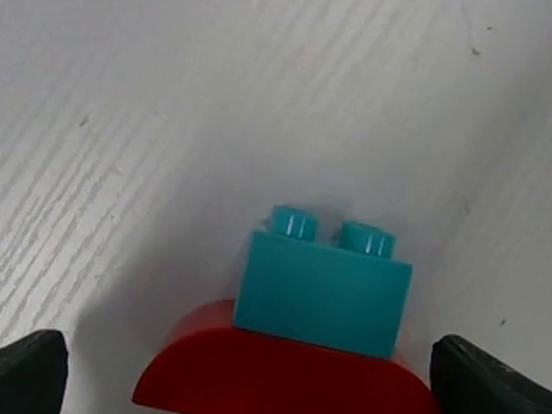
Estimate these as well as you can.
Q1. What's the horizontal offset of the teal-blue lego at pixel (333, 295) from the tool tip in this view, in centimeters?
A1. 2 centimeters right.

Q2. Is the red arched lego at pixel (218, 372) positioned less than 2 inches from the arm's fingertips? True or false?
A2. True.

